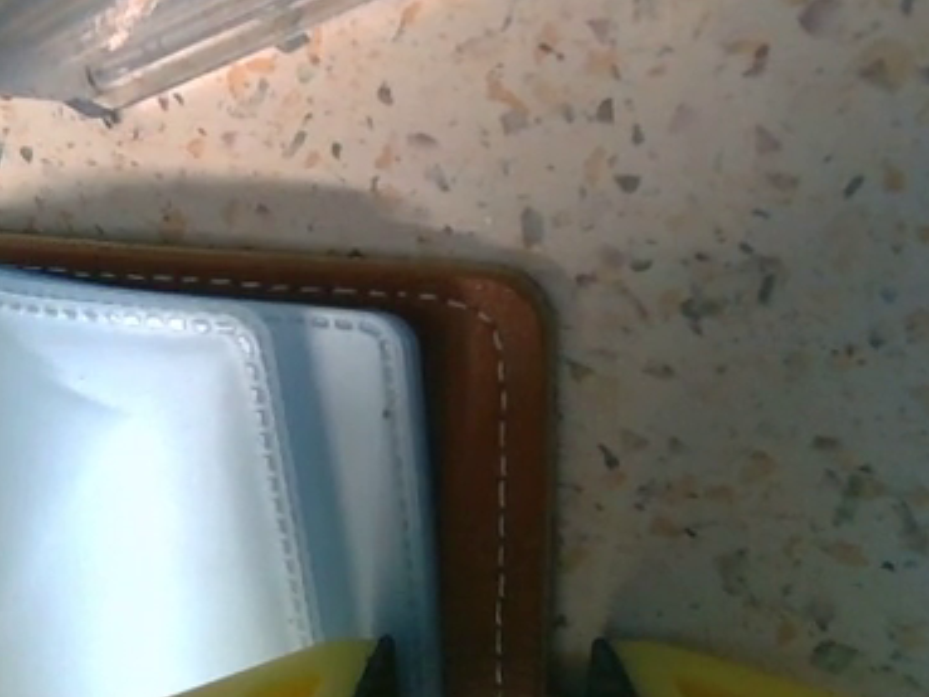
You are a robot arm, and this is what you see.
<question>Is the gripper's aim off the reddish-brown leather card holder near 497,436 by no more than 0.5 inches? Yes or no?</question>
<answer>no</answer>
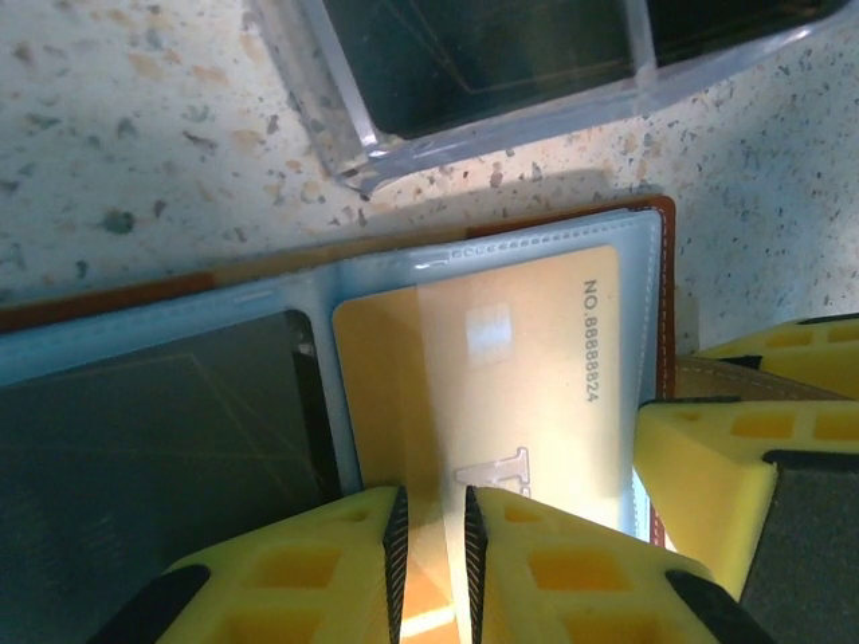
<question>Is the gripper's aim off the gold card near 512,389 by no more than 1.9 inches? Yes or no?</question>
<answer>yes</answer>
